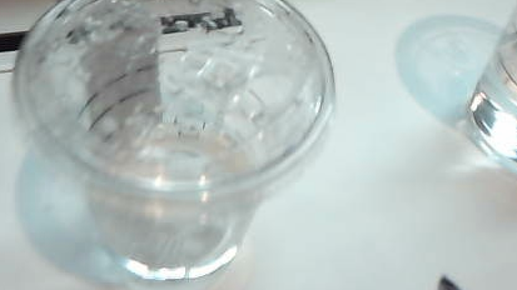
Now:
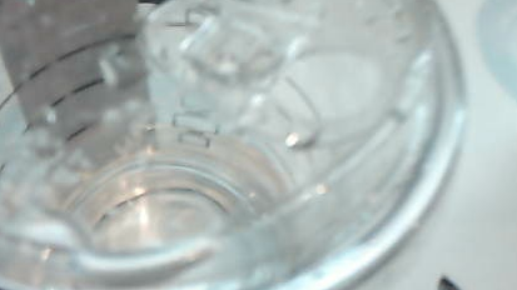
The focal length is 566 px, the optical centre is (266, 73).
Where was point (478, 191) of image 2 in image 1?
[387, 163]
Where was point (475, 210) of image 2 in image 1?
[383, 175]
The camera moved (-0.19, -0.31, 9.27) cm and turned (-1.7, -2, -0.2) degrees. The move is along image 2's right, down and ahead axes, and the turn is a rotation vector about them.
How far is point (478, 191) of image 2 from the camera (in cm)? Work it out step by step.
In image 1: (387, 163)
Lens distortion: small
Corrected for the turn = (387, 163) rotated by (1.7, 2, 0.2) degrees = (407, 147)
Disparity in x = 407 - 478 = -71 px
Pixels from centre = 407 - 266 = 141 px
Depth = (focal length * move right - pixels from centre * move ahead) / disparity = (566 * (-0.19) - 141 * 9.27) / (-71) = (-107.54 - 1307.07) / (-71) = -1414.61 / (-71) = 19.9 cm
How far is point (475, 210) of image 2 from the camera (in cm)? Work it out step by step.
In image 1: (383, 175)
Lens distortion: small
Corrected for the turn = (383, 175) rotated by (1.7, 2, 0.2) degrees = (403, 159)
Disparity in x = 403 - 475 = -72 px
Pixels from centre = 403 - 266 = 137 px
Depth = (focal length * move right - pixels from centre * move ahead) / disparity = (566 * (-0.19) - 137 * 9.27) / (-72) = (-107.54 - 1269.99) / (-72) = -1377.53 / (-72) = 19.1 cm
